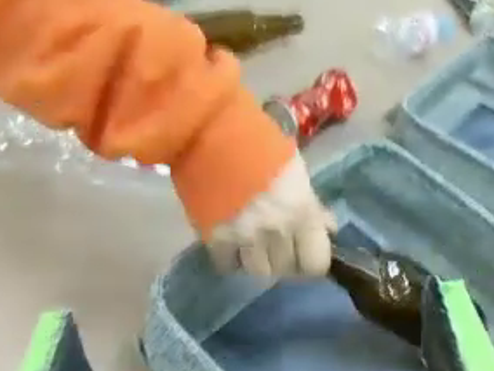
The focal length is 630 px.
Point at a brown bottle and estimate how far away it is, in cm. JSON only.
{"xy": [239, 30], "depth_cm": 71.4}
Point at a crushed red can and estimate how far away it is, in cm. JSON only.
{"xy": [327, 101], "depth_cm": 65.1}
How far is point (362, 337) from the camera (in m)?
0.487
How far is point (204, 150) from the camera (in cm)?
38.7
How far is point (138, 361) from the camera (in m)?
0.429
